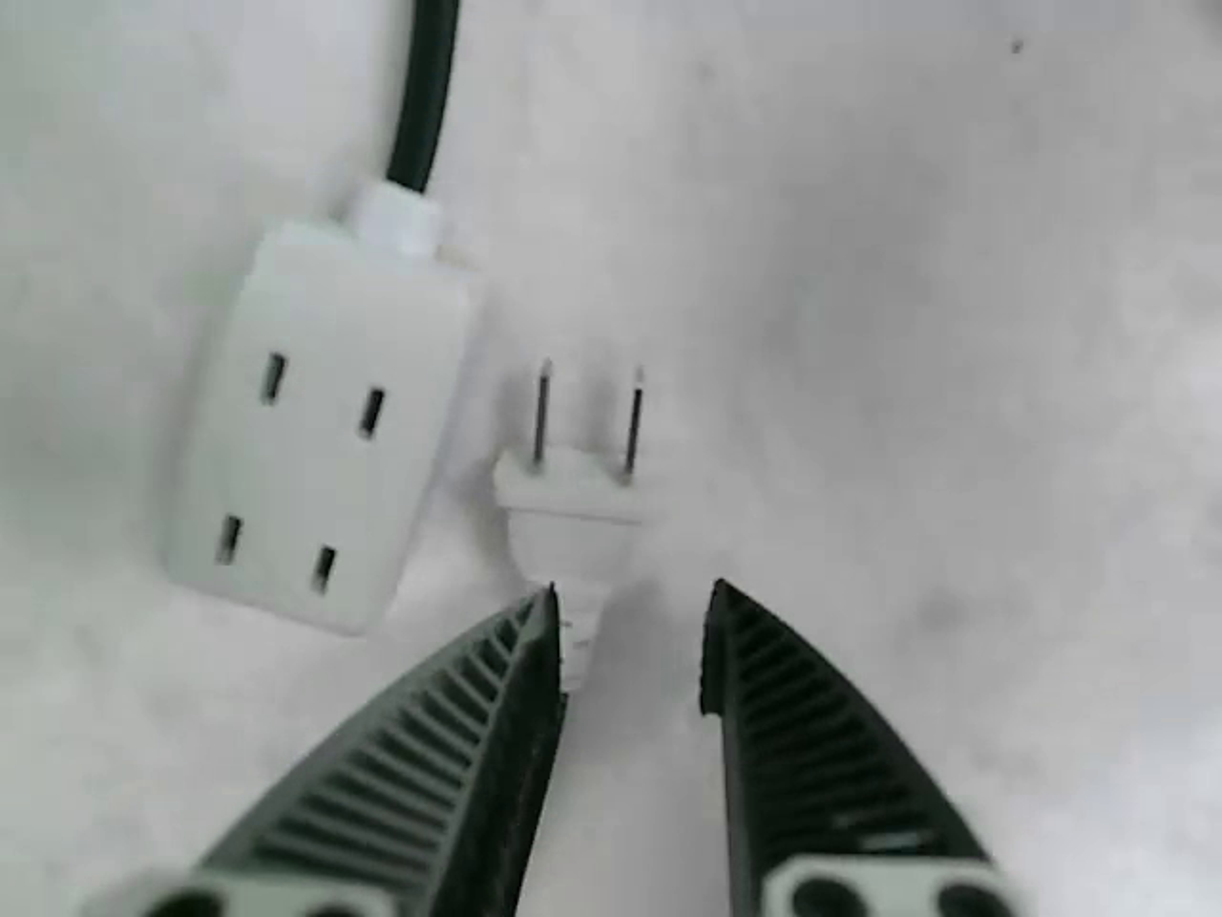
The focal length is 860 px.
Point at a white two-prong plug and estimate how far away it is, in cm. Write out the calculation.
Location: (575, 505)
Endpoints: (508, 526), (638, 526)
Size in the image = 638 - 508 = 130 px
True size ≈ 2.0 cm
Depth = focal length * true size / size in the image = 860 * 2.0 / 130 = 13.2 cm
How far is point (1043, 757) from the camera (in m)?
0.158
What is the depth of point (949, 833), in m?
0.083
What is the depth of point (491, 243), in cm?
11.9
